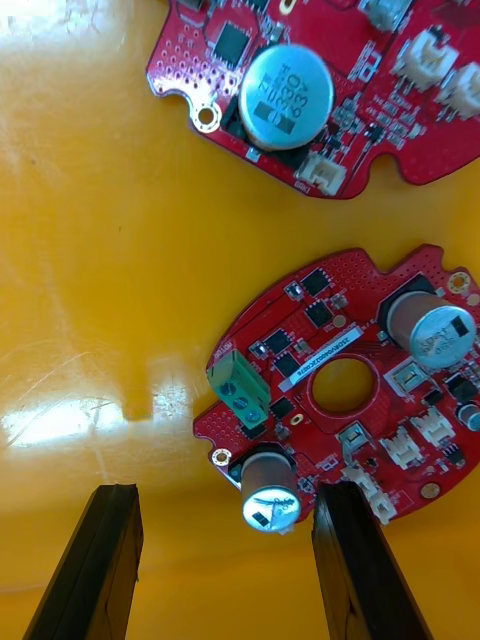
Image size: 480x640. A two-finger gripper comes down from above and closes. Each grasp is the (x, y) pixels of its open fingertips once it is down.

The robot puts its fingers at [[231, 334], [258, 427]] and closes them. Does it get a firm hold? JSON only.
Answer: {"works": true}

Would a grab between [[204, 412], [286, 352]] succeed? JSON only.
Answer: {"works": true}

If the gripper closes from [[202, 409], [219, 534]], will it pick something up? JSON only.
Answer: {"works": false, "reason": "slips"}

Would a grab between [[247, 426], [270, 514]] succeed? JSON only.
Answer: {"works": true}

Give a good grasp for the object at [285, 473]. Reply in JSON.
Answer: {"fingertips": [[247, 408], [296, 523]]}

